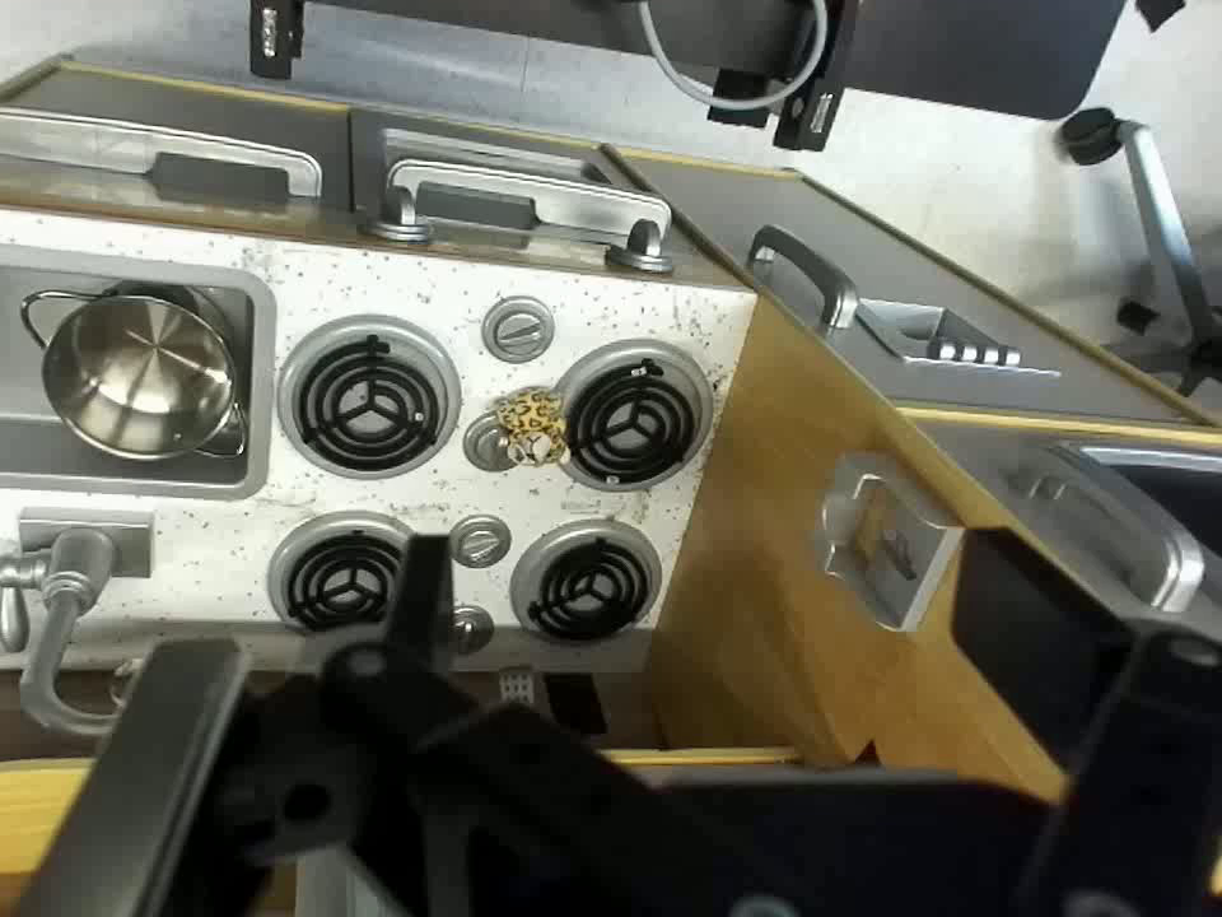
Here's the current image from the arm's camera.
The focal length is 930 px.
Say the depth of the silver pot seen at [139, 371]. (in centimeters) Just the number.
66.9

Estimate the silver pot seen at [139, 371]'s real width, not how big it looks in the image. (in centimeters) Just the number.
13.1

